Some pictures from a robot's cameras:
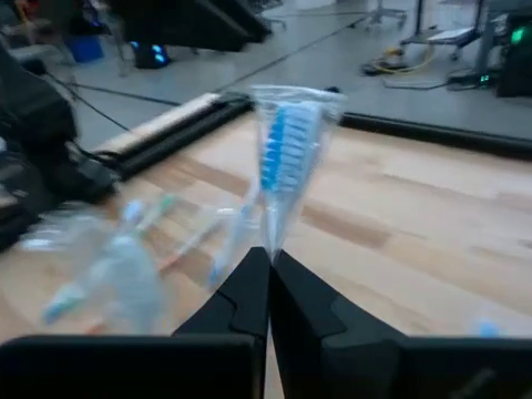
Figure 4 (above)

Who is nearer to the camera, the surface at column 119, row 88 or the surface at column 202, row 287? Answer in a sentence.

In the comparison between the surface at column 119, row 88 and the surface at column 202, row 287, the closer to the camera is the surface at column 202, row 287.

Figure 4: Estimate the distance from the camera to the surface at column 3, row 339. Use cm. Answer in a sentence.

The surface at column 3, row 339 appears at a camera distance of 31.7 cm.

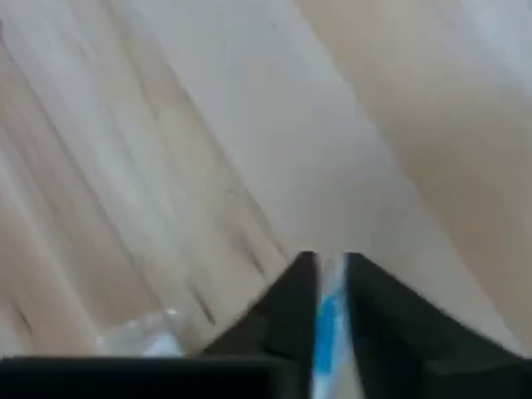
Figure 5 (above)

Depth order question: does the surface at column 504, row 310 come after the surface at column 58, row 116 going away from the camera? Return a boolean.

False

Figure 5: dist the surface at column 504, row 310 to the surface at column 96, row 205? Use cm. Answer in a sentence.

The distance from the surface at column 504, row 310 to the surface at column 96, row 205 is 13.7 cm.

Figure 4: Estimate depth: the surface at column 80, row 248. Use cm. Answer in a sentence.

The camera sees the surface at column 80, row 248 at a depth of 41.6 cm.

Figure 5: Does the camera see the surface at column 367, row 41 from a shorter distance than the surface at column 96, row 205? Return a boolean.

True

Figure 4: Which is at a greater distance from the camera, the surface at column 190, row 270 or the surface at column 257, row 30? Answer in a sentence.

Given the surface at column 190, row 270 and the surface at column 257, row 30, the farther one from the lens is the surface at column 190, row 270.

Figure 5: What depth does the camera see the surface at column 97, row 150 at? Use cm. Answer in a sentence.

The picture puts the surface at column 97, row 150 at a depth of 15.7 cm.

